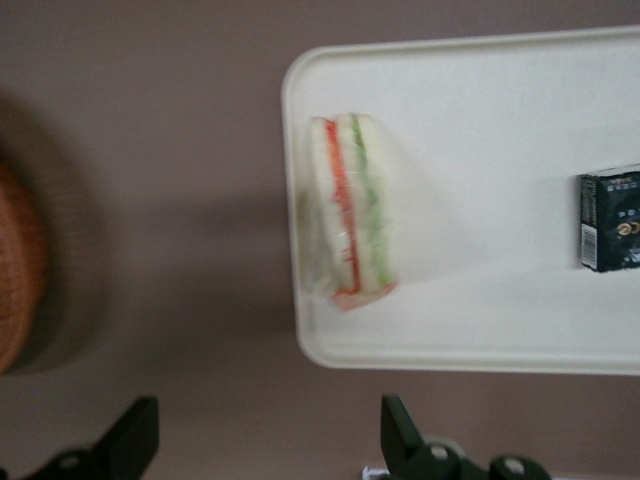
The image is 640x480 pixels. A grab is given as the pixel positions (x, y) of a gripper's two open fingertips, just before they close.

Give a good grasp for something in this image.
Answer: [[298, 233], [398, 219]]

